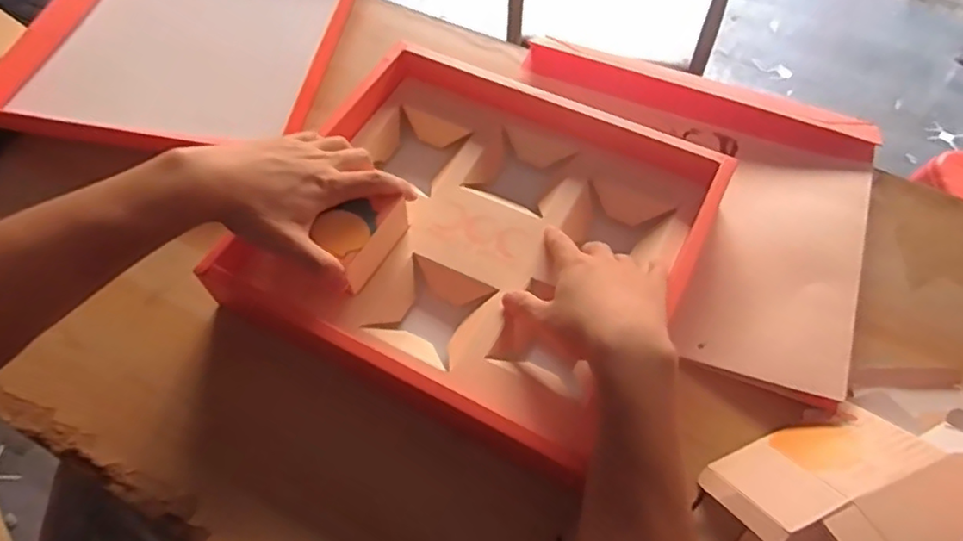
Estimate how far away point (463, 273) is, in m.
0.52
